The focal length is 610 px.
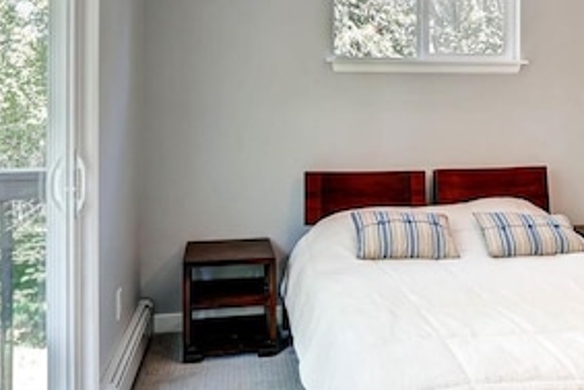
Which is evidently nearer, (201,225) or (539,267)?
(539,267)

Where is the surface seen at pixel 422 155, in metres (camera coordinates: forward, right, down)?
(3.69, 0.80, -0.24)

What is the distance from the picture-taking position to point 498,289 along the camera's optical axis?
2.52 m

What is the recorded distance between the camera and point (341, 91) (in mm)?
3607

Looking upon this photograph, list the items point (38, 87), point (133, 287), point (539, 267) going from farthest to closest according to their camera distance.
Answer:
point (133, 287) → point (539, 267) → point (38, 87)

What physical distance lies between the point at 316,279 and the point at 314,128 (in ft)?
3.66

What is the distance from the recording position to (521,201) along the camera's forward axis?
11.6 feet

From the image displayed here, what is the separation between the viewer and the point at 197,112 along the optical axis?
3577 mm

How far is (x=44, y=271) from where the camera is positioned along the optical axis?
2284 mm

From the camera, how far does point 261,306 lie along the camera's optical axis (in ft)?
11.0

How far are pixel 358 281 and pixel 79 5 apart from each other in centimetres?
154

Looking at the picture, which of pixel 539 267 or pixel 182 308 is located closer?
pixel 539 267

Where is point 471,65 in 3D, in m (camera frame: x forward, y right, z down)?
(3.59, 1.11, -0.80)

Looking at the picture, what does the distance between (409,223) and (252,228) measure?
99 cm

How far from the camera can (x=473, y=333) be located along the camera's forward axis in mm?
2037

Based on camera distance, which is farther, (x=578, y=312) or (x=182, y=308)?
(x=182, y=308)

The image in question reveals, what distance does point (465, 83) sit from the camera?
366 cm

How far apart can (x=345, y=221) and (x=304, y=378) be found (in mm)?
1042

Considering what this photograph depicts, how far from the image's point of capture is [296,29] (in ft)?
11.6

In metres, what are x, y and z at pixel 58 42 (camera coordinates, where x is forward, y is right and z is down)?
(2.22, -0.81, -0.55)

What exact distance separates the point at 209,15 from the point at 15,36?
5.66ft

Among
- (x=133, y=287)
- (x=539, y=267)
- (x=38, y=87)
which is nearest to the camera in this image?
(x=38, y=87)

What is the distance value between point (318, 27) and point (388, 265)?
148cm
